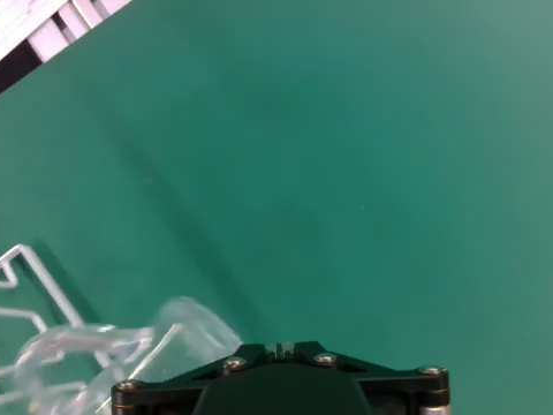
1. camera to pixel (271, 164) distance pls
0.469 m.
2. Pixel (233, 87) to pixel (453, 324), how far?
0.286 m.
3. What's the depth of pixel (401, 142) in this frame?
0.464 m.
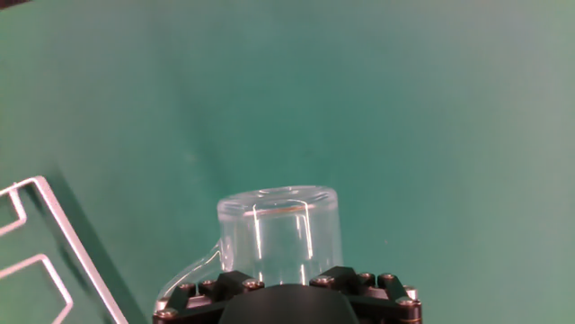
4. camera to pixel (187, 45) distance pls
0.340 m.
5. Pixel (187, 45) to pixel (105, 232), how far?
0.172 m.
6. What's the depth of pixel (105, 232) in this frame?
0.344 m.
